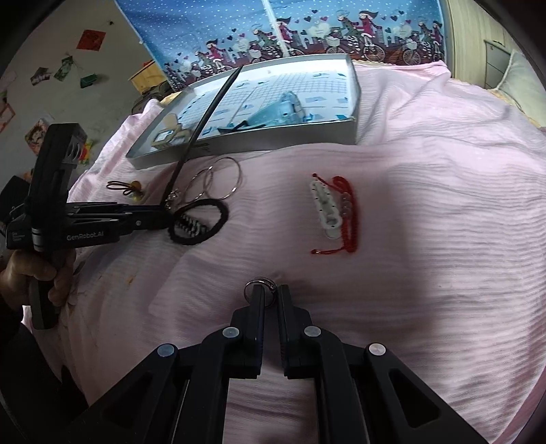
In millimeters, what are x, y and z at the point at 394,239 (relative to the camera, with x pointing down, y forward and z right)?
(1, 113, 77)

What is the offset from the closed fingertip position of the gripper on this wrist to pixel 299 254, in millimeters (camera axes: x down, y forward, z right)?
(-26, 1, 18)

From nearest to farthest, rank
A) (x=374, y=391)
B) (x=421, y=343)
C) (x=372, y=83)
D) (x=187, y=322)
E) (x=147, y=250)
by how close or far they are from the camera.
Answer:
(x=374, y=391) < (x=421, y=343) < (x=187, y=322) < (x=147, y=250) < (x=372, y=83)

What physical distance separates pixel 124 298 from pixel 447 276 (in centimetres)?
21.9

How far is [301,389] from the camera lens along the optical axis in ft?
0.270

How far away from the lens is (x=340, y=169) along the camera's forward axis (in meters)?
0.156

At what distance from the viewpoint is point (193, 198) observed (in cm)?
19.7

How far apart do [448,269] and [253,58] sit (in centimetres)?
110.1

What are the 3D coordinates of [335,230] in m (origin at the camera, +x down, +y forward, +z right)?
(-0.005, 0.129, 0.042)

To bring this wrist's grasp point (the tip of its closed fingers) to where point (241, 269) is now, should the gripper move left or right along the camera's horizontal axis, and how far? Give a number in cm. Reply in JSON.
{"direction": "left", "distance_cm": 2.0}

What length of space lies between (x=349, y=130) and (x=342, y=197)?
0.222 ft

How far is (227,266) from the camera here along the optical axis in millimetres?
138

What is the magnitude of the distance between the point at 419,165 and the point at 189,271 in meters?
0.198

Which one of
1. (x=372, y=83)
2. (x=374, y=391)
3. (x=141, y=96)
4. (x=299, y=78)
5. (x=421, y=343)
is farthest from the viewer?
(x=141, y=96)

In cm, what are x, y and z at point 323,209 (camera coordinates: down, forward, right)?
(-2.0, 14.0, 3.7)

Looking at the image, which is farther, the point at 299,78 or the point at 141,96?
the point at 141,96

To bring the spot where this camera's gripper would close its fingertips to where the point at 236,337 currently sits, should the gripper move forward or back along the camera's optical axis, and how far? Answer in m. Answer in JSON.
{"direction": "back", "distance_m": 0.056}

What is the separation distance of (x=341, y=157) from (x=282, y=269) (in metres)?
0.105

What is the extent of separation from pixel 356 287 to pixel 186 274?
10.8 centimetres

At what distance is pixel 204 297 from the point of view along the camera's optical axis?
12.3 cm

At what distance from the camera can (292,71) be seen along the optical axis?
29.5cm

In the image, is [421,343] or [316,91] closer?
[421,343]

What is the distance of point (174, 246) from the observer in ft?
0.523

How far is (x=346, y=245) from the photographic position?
0.400ft

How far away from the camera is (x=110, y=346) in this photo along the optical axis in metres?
0.109

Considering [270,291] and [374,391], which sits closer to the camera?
[374,391]

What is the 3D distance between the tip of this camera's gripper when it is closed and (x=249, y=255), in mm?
32
